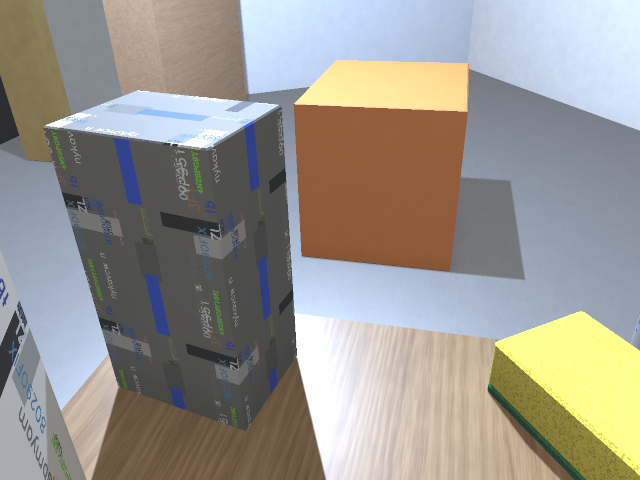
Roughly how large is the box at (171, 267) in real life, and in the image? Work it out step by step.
True size ≈ 17.8 cm
Endpoints: (161, 93), (180, 407)
Size in pixels = √((180 − 161)² + (407 − 93)²) = 315 px
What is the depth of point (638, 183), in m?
2.18
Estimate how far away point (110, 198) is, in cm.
25.9
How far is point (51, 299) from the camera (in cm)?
159.4
